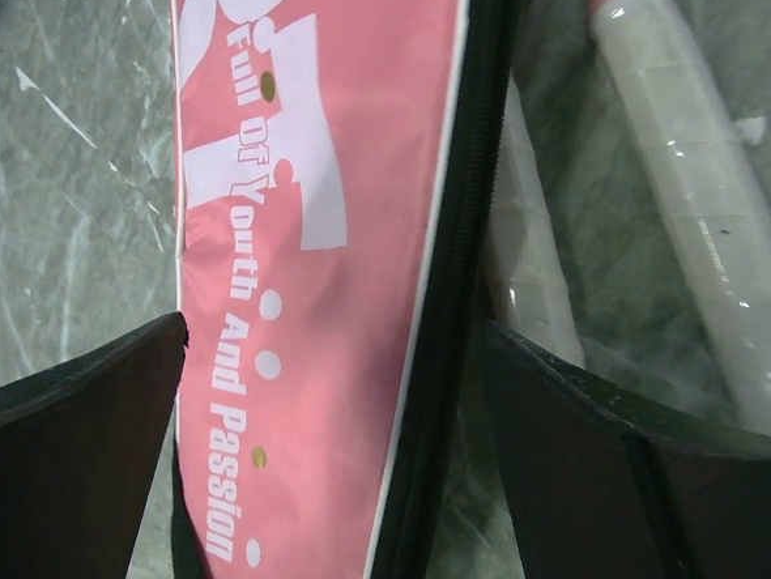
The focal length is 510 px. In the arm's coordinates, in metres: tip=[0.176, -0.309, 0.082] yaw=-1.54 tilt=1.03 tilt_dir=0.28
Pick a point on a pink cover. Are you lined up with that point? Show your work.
Pink cover: pixel (276, 127)
Spot straight below the gripper: (351, 328)
Error right in the image ≈ -0.035 m
Error up in the image ≈ 0.074 m
Image right, in the arm's axes = (cos(yaw), sin(yaw)) = (cos(-1.54), sin(-1.54)) = (0.031, -1.000)
Image up, in the arm's axes = (-sin(yaw), cos(yaw)) = (1.000, 0.031)
Move = error right × image right + error up × image up = -0.035 × (0.031, -1.000) + 0.074 × (1.000, 0.031) = (0.073, 0.037) m
New position = tip + move = (0.176, -0.309) + (0.073, 0.037) = (0.249, -0.272) m
Distance to move = √(0.073² + 0.037²) = 0.082 m
Lined up (within 0.02 m)? 0.082 ≥ 0.02, so no
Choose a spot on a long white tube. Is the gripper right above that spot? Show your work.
Long white tube: pixel (708, 194)
Spot straight below the gripper: (351, 328)
Error right in the image ≈ 0.103 m
Error up in the image ≈ 0.041 m
Image right, in the arm's axes = (cos(yaw), sin(yaw)) = (cos(-1.54), sin(-1.54)) = (0.031, -1.000)
Image up, in the arm's axes = (-sin(yaw), cos(yaw)) = (1.000, 0.031)
Move = error right × image right + error up × image up = 0.103 × (0.031, -1.000) + 0.041 × (1.000, 0.031) = (0.044, -0.102) m
New position = tip + move = (0.176, -0.309) + (0.044, -0.102) = (0.220, -0.411) m
Distance to move = √(0.044² + (-0.102)²) = 0.111 m
Lined up (within 0.02 m)? 0.111 ≥ 0.02, so no
